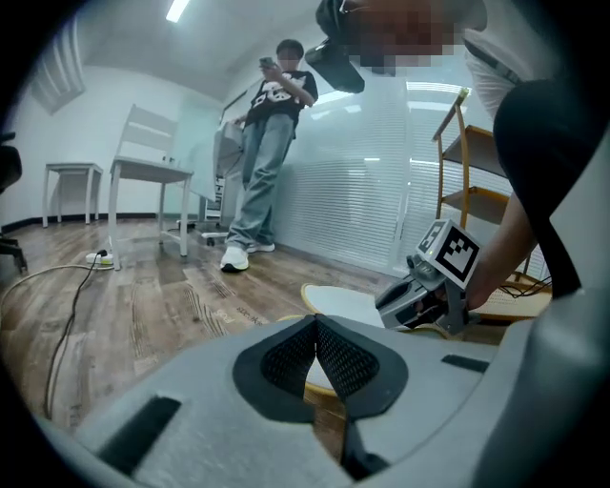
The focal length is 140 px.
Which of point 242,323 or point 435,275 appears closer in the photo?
point 435,275

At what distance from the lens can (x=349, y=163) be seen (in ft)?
2.968

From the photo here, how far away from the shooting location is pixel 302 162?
1.103 m

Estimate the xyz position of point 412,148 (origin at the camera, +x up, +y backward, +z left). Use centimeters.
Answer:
(60.5, -67.8, -64.3)

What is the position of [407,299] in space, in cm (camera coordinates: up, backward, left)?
(-7.2, -16.3, -13.1)

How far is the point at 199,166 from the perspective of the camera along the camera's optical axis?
79.4 cm

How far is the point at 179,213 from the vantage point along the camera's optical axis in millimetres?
1954

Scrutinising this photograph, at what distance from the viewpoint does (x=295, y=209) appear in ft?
3.822

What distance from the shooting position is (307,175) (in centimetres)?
108.7

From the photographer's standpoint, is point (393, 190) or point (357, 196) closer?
point (393, 190)

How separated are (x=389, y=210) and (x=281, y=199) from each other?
880 millimetres

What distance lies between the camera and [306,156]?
1.079 m

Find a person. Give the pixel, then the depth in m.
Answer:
(272, 124), 0.624 m

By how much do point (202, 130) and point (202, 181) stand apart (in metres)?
2.352

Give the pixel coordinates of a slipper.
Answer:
(345,302)

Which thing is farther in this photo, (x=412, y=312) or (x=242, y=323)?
(x=242, y=323)

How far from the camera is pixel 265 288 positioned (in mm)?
467

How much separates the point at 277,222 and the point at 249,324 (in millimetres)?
1075

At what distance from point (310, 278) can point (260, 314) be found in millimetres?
300

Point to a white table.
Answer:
(148, 172)
